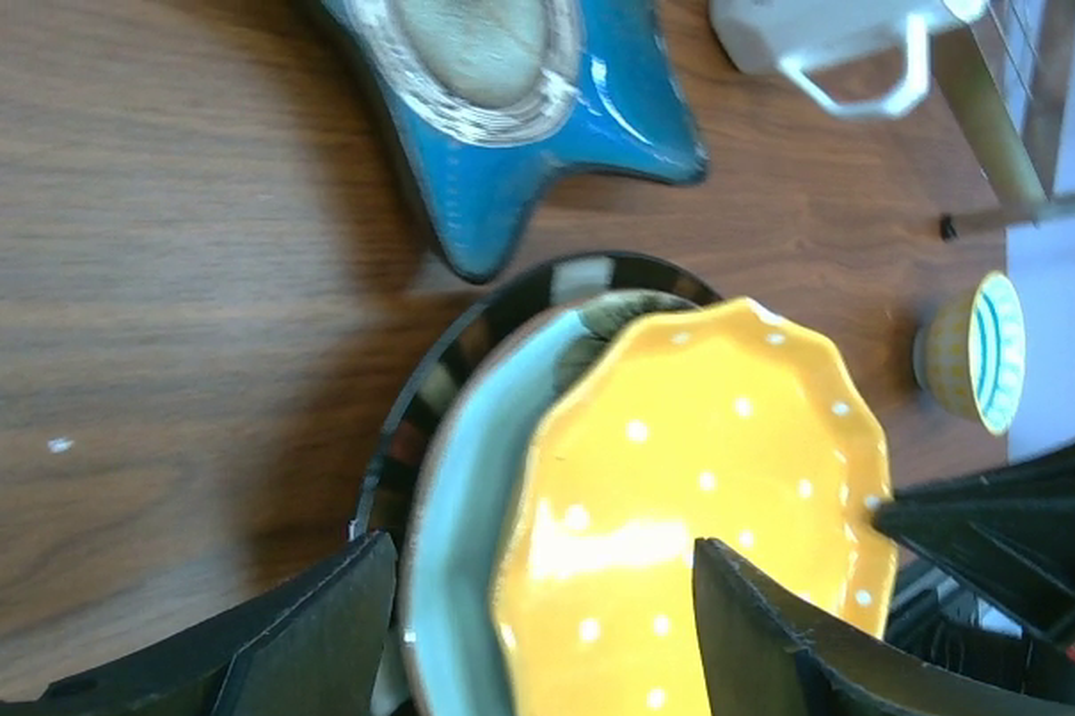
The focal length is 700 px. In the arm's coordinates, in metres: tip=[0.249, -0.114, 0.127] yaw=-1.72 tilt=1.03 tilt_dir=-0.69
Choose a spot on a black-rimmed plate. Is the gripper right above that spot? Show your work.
Black-rimmed plate: pixel (393, 466)
Spot straight below the gripper: (411, 516)
Error right in the image ≈ -0.001 m
Error up in the image ≈ 0.013 m
Image right, in the arm's axes = (cos(yaw), sin(yaw)) = (cos(-1.72), sin(-1.72)) = (-0.149, -0.989)
Image up, in the arm's axes = (-sin(yaw), cos(yaw)) = (0.989, -0.149)
Move = error right · image right + error up · image up = -0.001 · (-0.149, -0.989) + 0.013 · (0.989, -0.149) = (0.013, -0.001) m
Target = tip + move = (0.249, -0.114) + (0.013, -0.001) = (0.262, -0.115) m
Distance to move = √(0.013² + (-0.001)²) = 0.013 m
Lined up (within 0.02 m)? 0.013 < 0.02, so yes
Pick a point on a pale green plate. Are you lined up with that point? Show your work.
Pale green plate: pixel (466, 587)
Spot straight below the gripper: (411, 516)
Error right in the image ≈ 0.018 m
Error up in the image ≈ -0.023 m
Image right, in the arm's axes = (cos(yaw), sin(yaw)) = (cos(-1.72), sin(-1.72)) = (-0.149, -0.989)
Image up, in the arm's axes = (-sin(yaw), cos(yaw)) = (0.989, -0.149)
Move = error right · image right + error up · image up = 0.018 · (-0.149, -0.989) + (-0.023) · (0.989, -0.149) = (-0.025, -0.014) m
Target = tip + move = (0.249, -0.114) + (-0.025, -0.014) = (0.224, -0.128) m
Distance to move = √((-0.025)² + (-0.014)²) = 0.029 m
Lined up (within 0.02 m)? 0.029 ≥ 0.02, so no
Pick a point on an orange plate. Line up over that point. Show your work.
Orange plate: pixel (668, 489)
Spot straight below the gripper: (411, 516)
Error right in the image ≈ 0.101 m
Error up in the image ≈ 0.002 m
Image right, in the arm's axes = (cos(yaw), sin(yaw)) = (cos(-1.72), sin(-1.72)) = (-0.149, -0.989)
Image up, in the arm's axes = (-sin(yaw), cos(yaw)) = (0.989, -0.149)
Move = error right · image right + error up · image up = 0.101 · (-0.149, -0.989) + 0.002 · (0.989, -0.149) = (-0.013, -0.100) m
Target = tip + move = (0.249, -0.114) + (-0.013, -0.100) = (0.236, -0.214) m
Distance to move = √((-0.013)² + (-0.100)²) = 0.101 m
Lined up to begin with (within 0.02 m)? 0.101 ≥ 0.02, so no
